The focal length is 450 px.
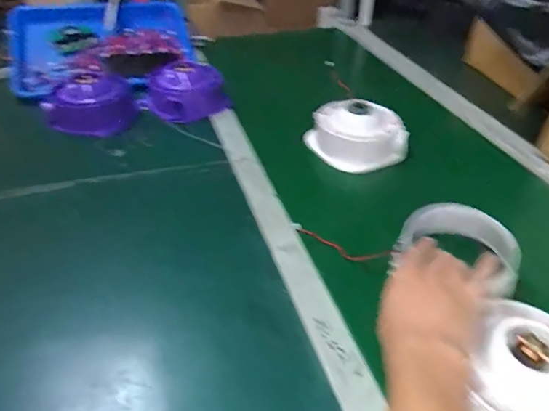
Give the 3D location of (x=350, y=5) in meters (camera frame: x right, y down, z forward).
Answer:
(0.195, -0.511, 1.154)

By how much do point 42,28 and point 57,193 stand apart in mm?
834

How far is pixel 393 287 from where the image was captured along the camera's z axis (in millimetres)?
370

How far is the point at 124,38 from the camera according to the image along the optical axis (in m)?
1.010

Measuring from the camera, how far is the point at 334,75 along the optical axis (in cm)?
77.1

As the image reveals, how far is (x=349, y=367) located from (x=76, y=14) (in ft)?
3.375

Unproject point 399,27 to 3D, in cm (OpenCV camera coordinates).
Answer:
(35.3, -50.4, 127.7)

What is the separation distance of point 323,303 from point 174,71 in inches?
19.68

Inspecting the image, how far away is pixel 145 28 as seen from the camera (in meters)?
1.108

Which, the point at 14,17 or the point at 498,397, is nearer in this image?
the point at 498,397

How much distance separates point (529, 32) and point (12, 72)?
1.089 metres

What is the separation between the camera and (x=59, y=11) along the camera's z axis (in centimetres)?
110.8

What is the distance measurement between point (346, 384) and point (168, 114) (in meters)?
0.590

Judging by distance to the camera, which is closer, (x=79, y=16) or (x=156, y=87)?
(x=156, y=87)

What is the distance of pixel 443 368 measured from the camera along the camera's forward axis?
0.953ft

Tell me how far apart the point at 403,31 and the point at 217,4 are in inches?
25.52

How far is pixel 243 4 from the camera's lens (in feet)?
5.600

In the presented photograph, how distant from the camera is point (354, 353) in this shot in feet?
1.454

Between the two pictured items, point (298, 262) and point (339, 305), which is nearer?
point (298, 262)

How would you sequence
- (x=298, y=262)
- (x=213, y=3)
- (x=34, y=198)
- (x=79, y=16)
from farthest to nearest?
(x=213, y=3), (x=79, y=16), (x=34, y=198), (x=298, y=262)

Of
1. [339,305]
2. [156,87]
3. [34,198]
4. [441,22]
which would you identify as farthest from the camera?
[441,22]

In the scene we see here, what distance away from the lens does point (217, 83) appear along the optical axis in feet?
2.759

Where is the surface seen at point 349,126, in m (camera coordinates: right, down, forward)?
(0.115, -0.121, 0.695)
